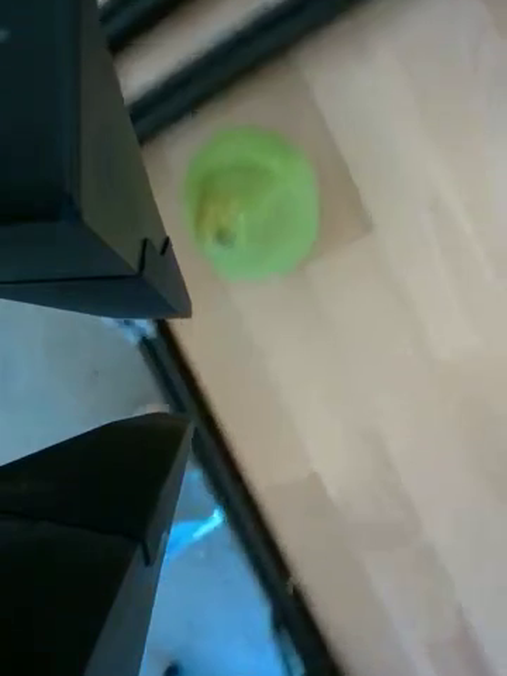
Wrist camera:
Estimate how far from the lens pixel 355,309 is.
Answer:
Maybe 11.1 in.
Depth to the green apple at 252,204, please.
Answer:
I'd estimate 10.8 in.
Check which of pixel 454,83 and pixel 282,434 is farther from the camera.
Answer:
Pixel 282,434 is the more distant one.
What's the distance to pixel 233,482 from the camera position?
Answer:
Its depth is about 12.6 in.
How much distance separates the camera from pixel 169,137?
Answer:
11.2 in, roughly.
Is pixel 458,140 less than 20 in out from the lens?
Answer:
Yes
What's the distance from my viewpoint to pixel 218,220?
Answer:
The depth is 11.0 in.
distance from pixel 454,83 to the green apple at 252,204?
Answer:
roughly 5.1 in
